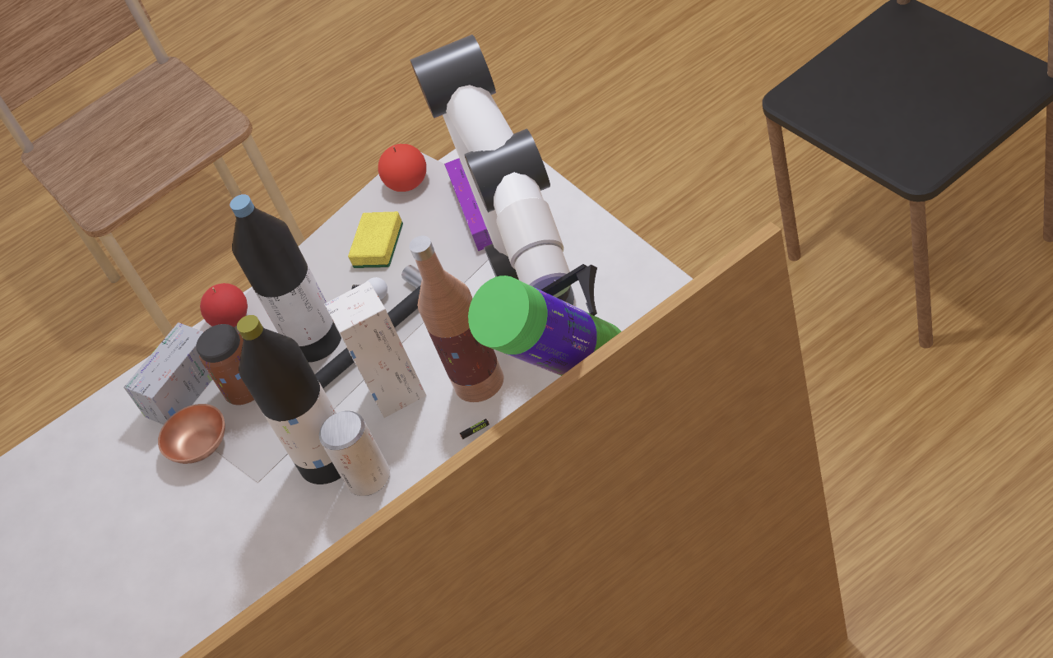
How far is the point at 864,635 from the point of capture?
2.699 m

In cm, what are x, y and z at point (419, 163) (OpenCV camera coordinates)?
(-17.6, -27.4, 246.9)

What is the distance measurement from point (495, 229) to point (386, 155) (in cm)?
40.5

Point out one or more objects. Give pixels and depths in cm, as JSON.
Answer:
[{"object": "can", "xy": [354, 453], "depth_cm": 204.3}, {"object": "bowl", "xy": [192, 433], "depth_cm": 226.8}]

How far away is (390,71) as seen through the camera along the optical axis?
409.4cm

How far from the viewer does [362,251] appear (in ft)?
7.872

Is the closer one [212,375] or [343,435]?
[343,435]

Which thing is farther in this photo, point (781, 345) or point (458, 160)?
point (458, 160)

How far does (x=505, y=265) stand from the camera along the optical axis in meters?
2.159

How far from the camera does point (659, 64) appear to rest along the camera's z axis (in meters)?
3.844

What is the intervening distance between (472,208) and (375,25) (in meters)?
2.006

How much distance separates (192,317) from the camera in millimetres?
3656

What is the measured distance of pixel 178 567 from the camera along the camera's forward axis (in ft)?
6.949

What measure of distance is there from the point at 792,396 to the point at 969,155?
0.865 m

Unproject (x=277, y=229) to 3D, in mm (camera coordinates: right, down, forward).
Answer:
(-357, -142, 2144)

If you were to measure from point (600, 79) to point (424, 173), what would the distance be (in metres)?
1.478

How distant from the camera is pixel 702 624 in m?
2.352

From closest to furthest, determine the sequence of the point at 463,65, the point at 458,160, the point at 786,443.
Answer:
the point at 463,65, the point at 786,443, the point at 458,160
